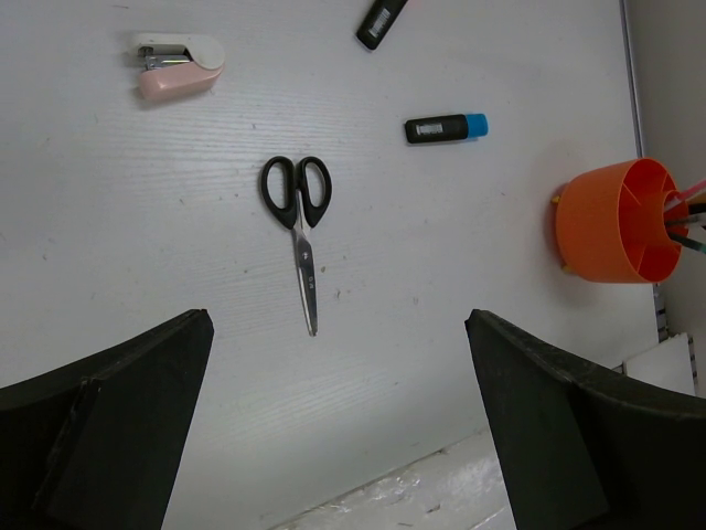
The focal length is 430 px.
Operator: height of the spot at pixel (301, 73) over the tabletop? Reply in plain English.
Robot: It's 0 mm up.
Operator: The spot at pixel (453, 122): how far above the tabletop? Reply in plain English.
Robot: It's 16 mm up.
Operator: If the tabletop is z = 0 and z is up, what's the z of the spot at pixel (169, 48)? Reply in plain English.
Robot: It's 23 mm up.
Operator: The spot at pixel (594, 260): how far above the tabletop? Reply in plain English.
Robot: Its height is 56 mm.
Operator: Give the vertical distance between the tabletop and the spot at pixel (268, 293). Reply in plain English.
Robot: Its height is 0 mm.
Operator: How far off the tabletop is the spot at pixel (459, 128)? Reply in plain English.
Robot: It's 16 mm up.
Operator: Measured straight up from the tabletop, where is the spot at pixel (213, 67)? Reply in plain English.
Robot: It's 25 mm up.
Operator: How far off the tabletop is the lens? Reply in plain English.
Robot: The camera is at 351 mm.
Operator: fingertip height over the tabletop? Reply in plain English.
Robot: The tips are 219 mm up.
